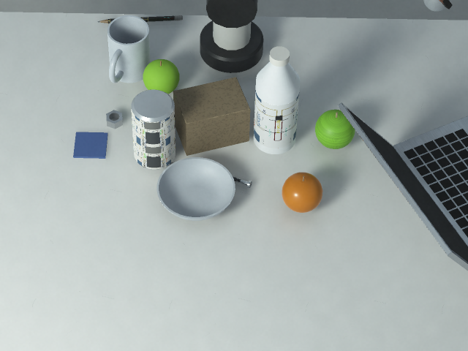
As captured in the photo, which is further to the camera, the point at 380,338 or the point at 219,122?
the point at 219,122

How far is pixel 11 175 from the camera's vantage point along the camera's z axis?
7.304 ft

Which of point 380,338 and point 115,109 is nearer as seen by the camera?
point 380,338

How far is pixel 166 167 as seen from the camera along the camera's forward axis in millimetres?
2242

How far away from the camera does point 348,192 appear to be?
2.217 m

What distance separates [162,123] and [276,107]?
0.575 ft

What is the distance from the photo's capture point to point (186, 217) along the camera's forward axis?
7.032 feet

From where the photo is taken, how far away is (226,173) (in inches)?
86.75

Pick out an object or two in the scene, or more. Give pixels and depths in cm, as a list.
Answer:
- nut (114,115): 230.0 cm
- can (153,129): 215.8 cm

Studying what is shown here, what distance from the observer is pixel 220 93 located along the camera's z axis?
2.237 m

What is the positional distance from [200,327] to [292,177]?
0.919 ft

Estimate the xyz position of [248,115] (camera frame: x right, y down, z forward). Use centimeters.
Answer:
(2.2, -9.4, 222.8)

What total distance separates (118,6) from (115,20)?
1073 millimetres

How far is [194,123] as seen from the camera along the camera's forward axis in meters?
2.203

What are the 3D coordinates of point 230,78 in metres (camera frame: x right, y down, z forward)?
(-0.005, -0.154, 2.257)

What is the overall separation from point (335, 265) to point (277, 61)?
1.040ft

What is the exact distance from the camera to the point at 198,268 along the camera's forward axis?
2121mm
